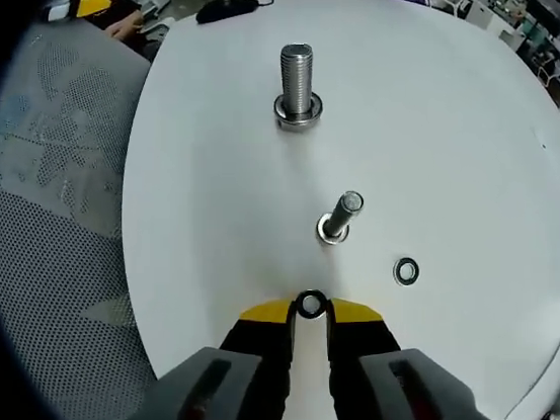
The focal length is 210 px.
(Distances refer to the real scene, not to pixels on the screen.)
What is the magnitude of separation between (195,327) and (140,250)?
74 mm

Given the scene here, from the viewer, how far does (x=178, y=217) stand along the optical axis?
0.15 meters

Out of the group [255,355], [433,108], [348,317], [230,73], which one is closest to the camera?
[255,355]

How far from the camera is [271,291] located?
0.13m

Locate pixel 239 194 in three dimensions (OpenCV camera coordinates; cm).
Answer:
(-2.8, -1.1, 14.8)

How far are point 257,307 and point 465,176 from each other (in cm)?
19.4

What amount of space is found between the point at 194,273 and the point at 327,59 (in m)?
0.24

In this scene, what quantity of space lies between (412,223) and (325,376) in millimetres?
123

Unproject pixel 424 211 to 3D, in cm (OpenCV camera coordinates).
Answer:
(10.5, 0.1, 13.1)

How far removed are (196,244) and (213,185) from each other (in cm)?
4.4

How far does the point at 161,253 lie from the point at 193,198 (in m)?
0.05

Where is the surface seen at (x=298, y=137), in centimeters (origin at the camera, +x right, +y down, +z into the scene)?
(1.3, -5.6, 15.7)

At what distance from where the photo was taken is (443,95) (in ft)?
0.53

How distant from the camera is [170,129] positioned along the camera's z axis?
0.17 meters

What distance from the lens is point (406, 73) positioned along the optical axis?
174 mm

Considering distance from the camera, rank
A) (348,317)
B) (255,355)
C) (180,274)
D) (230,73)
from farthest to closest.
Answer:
(230,73)
(180,274)
(348,317)
(255,355)

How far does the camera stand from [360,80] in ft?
0.56

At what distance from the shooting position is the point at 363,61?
18.2 centimetres

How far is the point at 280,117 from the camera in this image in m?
0.15

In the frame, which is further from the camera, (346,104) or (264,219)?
(346,104)

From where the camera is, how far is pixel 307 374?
109 millimetres

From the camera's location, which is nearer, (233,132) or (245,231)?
(245,231)

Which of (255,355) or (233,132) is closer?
(255,355)
